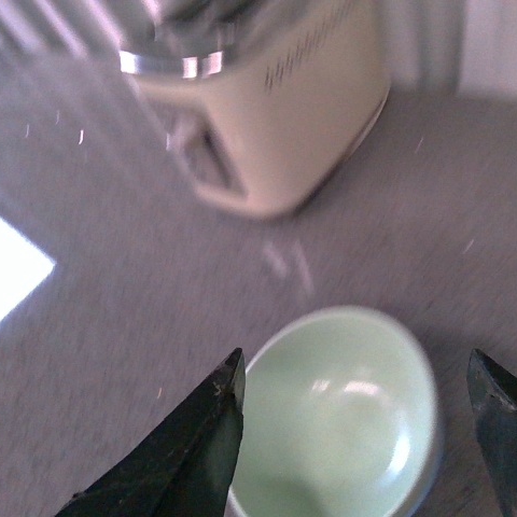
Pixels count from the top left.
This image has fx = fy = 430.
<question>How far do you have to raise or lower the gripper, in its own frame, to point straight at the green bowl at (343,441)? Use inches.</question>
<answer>Down: 7.5in.</answer>
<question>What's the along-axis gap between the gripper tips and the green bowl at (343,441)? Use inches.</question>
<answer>4.8in.</answer>
